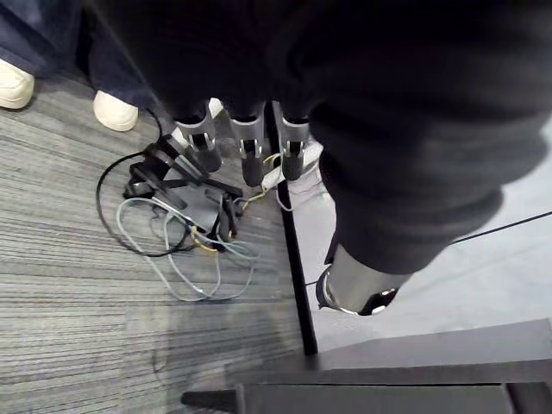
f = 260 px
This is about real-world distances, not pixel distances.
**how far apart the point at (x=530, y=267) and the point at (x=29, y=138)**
109 cm

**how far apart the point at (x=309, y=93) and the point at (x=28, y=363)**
61 cm

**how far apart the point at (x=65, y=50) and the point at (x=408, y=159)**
81 cm

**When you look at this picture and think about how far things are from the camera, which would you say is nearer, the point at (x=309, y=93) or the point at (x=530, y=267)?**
the point at (x=309, y=93)

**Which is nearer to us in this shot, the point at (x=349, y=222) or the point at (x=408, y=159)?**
the point at (x=408, y=159)

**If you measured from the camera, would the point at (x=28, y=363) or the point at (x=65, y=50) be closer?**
the point at (x=28, y=363)

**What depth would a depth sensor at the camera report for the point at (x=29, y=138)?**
55 cm

